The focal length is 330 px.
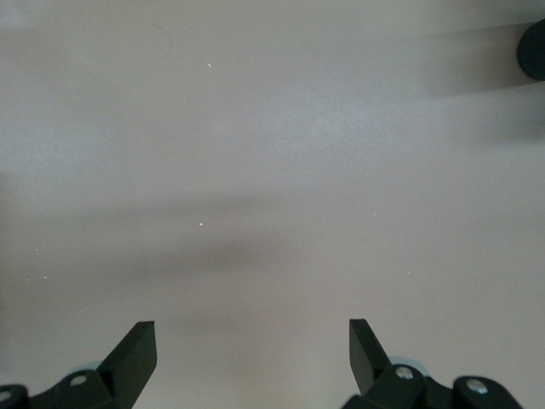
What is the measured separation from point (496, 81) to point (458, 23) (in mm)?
115

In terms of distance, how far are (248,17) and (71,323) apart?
0.646 m

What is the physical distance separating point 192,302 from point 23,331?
34.1 centimetres

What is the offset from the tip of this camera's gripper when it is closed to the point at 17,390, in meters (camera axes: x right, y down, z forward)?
(-0.066, -0.005, -0.066)

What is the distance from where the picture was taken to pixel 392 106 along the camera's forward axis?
21.79 inches

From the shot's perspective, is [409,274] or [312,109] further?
[409,274]

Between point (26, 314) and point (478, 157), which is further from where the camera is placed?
point (26, 314)

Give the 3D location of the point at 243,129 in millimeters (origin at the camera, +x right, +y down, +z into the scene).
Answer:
(-54, -131, 564)

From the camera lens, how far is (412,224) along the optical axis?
23.04 inches

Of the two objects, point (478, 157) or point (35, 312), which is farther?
point (35, 312)

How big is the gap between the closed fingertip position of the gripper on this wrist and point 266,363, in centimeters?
53.2

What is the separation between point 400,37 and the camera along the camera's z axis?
535 millimetres

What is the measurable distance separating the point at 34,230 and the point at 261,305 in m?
0.441

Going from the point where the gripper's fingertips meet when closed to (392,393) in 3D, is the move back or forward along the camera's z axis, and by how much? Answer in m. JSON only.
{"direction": "back", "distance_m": 0.069}

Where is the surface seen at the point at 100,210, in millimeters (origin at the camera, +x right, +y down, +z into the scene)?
(-314, 8, 592)

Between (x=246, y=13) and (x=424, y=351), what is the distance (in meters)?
0.685

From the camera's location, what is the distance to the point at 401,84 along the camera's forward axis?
1.796 feet

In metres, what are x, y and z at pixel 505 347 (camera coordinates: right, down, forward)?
(0.438, 0.268, 0.619)

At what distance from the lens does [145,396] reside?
0.653m

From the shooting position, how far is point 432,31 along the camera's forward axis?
53.3 cm

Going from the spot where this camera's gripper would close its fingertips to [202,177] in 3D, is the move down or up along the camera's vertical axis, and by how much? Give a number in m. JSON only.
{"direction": "up", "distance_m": 0.109}

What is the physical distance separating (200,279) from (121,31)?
0.447m

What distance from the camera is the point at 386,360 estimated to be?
11.4 cm

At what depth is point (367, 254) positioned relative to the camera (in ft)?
1.956

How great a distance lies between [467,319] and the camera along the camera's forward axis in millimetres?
612
